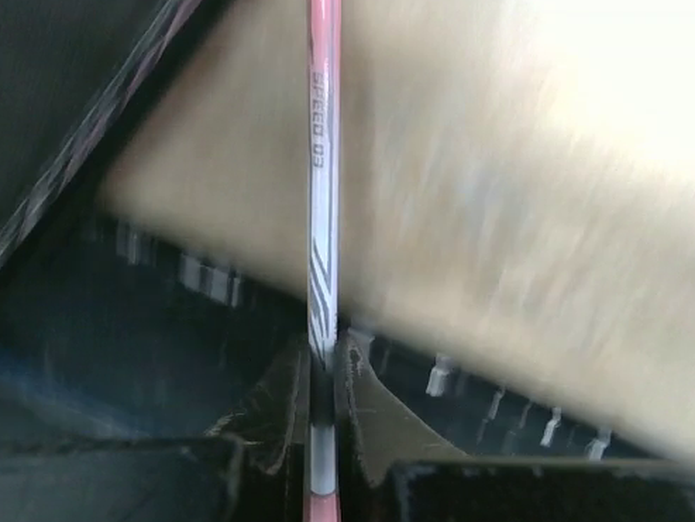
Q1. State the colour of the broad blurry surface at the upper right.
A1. It is beige, fading to a bright white in the corner.

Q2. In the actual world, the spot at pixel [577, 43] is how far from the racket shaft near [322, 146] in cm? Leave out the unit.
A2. 5.9

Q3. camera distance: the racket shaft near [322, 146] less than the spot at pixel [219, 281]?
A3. Yes.

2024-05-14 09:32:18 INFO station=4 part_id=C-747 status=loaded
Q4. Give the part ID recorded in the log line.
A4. C-747

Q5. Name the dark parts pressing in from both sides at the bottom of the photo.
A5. Gripper jaws

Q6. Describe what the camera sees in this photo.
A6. Dark gripper jaws at the bottom hold a slim pink and white shaft that runs up the middle of the view. Behind it is a blurry beige surface beside dark areas with pale marks.

